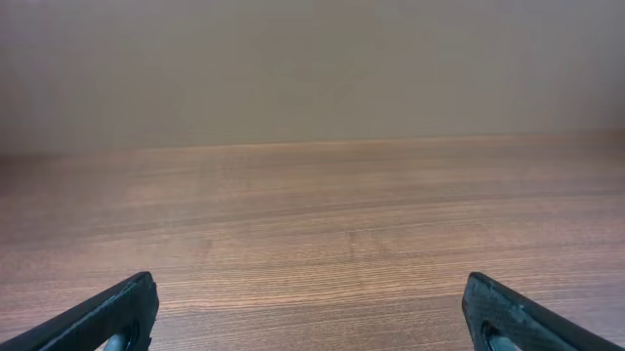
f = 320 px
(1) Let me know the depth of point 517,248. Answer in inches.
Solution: 14.2 in.
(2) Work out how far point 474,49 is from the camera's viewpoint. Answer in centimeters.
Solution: 55.3 cm.
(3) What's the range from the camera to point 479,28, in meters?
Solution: 0.534 m.
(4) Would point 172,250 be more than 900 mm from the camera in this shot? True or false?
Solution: False.
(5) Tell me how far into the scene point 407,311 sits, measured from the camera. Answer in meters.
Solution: 0.288 m.
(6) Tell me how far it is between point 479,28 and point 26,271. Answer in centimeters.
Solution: 71.0 cm.
